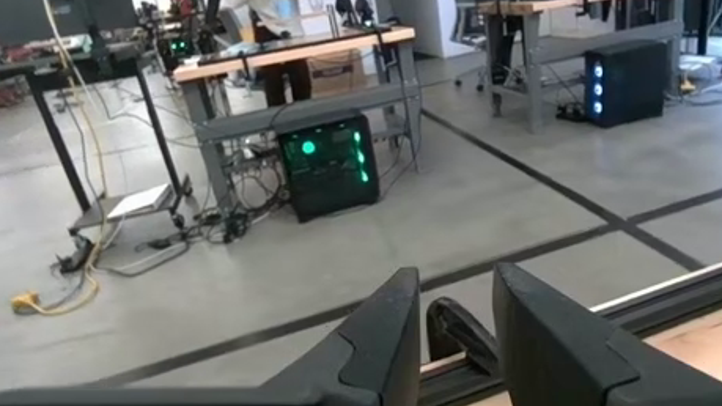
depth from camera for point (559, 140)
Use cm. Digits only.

308

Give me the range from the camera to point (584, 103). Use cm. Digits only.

327

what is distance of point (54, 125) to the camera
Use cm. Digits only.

287

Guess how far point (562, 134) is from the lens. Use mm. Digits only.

3190

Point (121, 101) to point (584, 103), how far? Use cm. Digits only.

348

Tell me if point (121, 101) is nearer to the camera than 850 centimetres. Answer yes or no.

Yes

